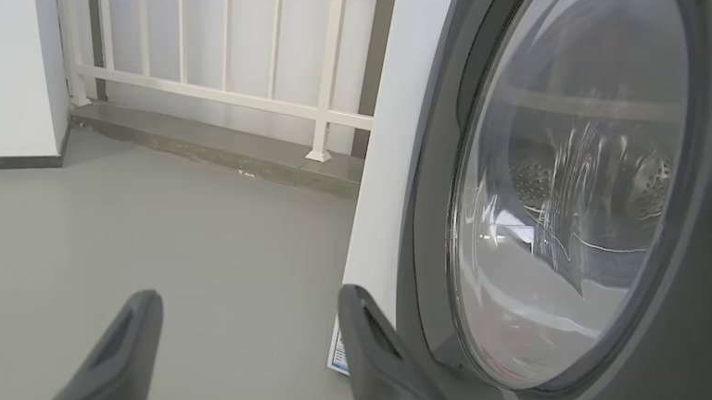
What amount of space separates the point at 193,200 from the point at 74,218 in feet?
1.044

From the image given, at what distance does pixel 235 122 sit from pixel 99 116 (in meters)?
0.524

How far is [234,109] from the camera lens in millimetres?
1553

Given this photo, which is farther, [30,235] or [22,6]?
[22,6]

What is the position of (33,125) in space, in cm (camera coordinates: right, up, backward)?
(-101.3, 24.3, -128.0)

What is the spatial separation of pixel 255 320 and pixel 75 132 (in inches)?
49.87

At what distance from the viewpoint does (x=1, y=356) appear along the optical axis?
0.635 m

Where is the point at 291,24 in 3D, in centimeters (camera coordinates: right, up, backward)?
(-18.7, 50.3, -131.1)

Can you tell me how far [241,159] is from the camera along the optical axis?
1421 millimetres

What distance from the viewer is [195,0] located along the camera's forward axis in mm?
1353

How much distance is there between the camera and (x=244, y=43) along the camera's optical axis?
4.486ft

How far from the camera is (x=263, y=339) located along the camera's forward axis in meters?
0.792

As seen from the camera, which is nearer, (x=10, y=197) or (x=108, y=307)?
(x=108, y=307)

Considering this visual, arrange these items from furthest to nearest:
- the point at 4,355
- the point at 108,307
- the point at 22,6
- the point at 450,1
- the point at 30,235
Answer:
the point at 22,6
the point at 30,235
the point at 108,307
the point at 4,355
the point at 450,1

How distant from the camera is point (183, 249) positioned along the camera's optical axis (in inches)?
39.63

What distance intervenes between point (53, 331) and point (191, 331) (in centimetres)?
24.4

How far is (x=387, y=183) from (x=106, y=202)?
3.001ft

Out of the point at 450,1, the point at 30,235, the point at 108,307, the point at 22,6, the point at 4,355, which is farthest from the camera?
the point at 22,6

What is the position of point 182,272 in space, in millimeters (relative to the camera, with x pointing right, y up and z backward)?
(-371, -156, -925)

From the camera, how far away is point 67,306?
30.37 inches

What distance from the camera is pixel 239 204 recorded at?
1.255 metres

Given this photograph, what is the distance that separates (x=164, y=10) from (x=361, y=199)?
117.1 cm

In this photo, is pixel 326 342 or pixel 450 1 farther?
pixel 326 342
